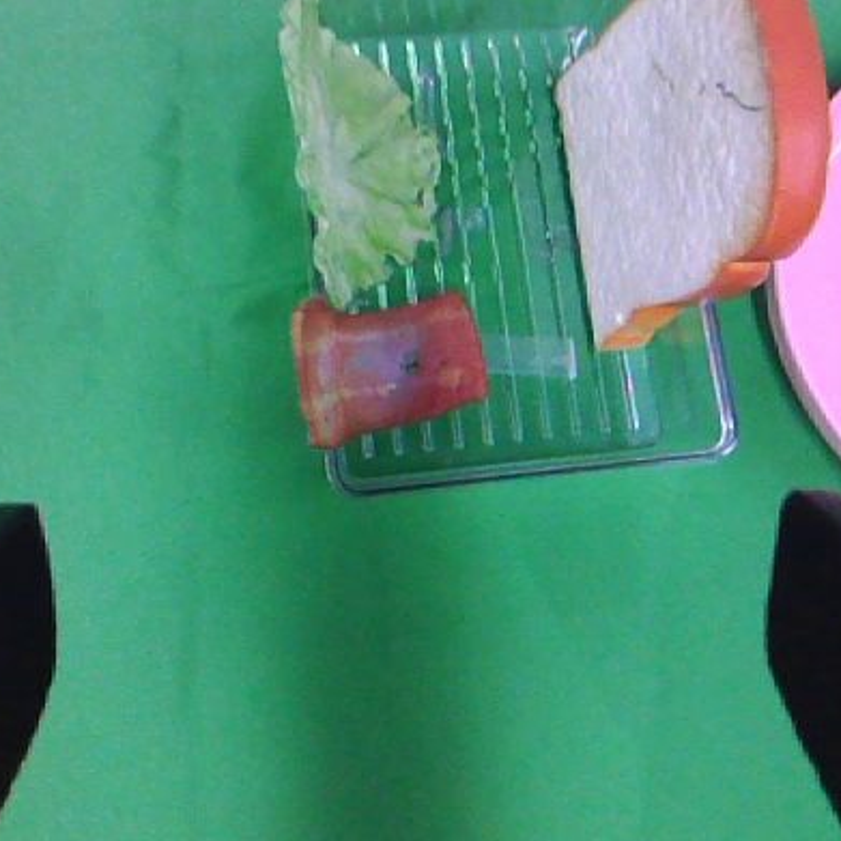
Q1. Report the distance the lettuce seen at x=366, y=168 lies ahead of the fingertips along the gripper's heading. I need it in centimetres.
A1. About 27.8 cm.

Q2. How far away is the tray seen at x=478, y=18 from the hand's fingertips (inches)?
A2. About 12.8 in.

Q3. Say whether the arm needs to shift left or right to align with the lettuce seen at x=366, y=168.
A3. Left.

